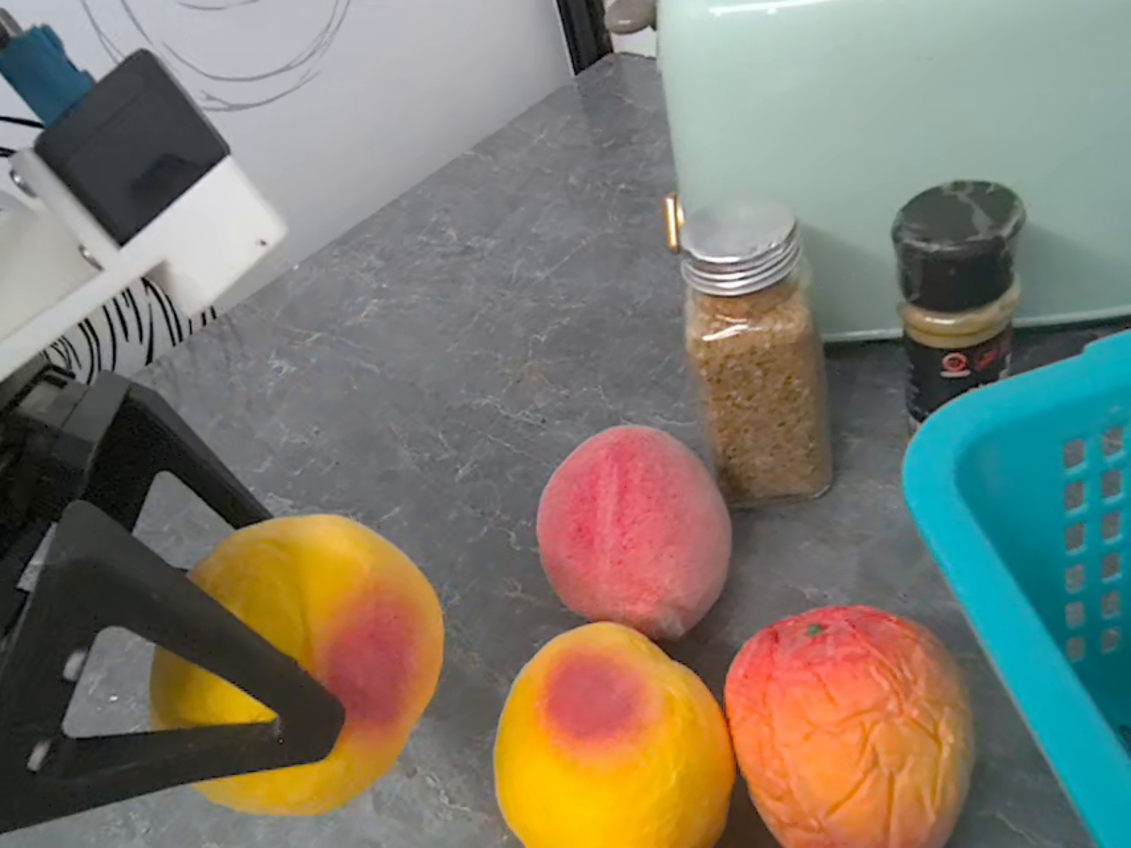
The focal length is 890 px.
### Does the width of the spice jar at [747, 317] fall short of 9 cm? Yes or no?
Yes

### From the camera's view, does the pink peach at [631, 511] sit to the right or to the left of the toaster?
Left

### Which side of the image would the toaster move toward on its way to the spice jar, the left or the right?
Left

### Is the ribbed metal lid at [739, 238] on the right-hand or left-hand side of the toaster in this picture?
Left

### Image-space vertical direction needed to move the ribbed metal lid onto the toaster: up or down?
Up

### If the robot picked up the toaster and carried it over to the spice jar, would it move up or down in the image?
Down

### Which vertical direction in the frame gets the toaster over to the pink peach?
Down

